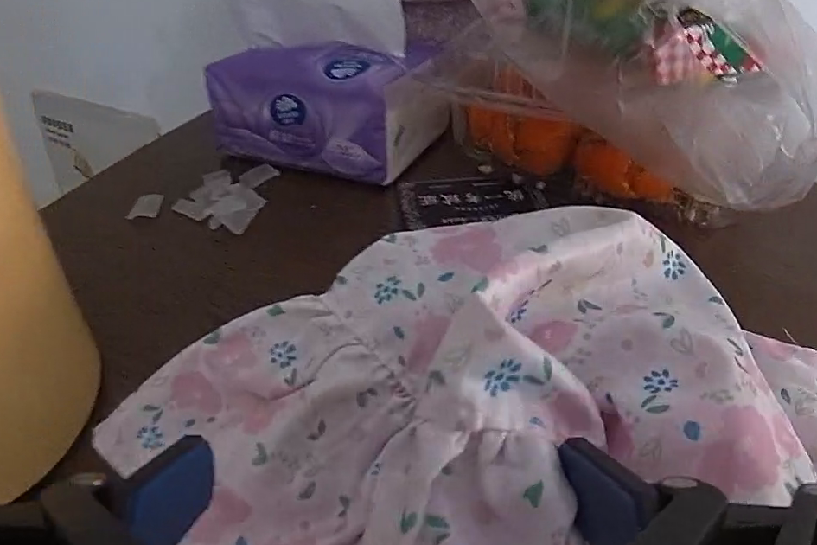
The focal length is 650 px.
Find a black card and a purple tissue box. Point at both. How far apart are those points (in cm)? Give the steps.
Black card: pixel (461, 198), depth ≈ 38.7 cm
Purple tissue box: pixel (331, 108), depth ≈ 37.8 cm
Difference in the image plane ≈ 9.5 cm
Depth difference = 38.7 - 37.8 = 0.9 cm
Total distance = √(difference in the image plane² + depth difference²) = √(9.5² + 0.9²) = 9.5 cm
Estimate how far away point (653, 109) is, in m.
0.267
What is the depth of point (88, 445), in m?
0.252
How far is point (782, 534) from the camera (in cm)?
7.4
